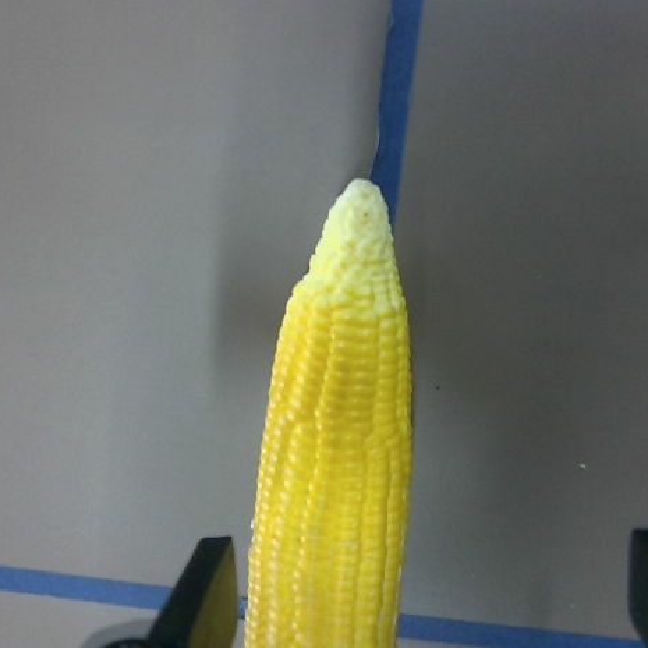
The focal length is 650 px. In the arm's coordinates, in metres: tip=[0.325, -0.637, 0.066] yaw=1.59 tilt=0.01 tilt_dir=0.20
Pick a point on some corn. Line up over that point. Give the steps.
Corn: pixel (335, 466)
Where the gripper would land: (413, 454)
Error right in the image: about -0.024 m
Error up in the image: about 0.012 m
Image right, in the arm's axes = (cos(yaw), sin(yaw)) = (cos(1.59), sin(1.59)) = (-0.019, 1.000)
Image up, in the arm's axes = (-sin(yaw), cos(yaw)) = (-1.000, -0.019)
Move = error right * image right + error up * image up = -0.024 * (-0.019, 1.000) + 0.012 * (-1.000, -0.019) = (-0.012, -0.024) m
Goal = tip + move = (0.325, -0.637) + (-0.012, -0.024) = (0.313, -0.661) m
Distance to move = sqrt((-0.012)^2 + (-0.024)^2) = 0.027 m
Lined up before moving (within 0.02 m)? 0.027 >= 0.02, so no
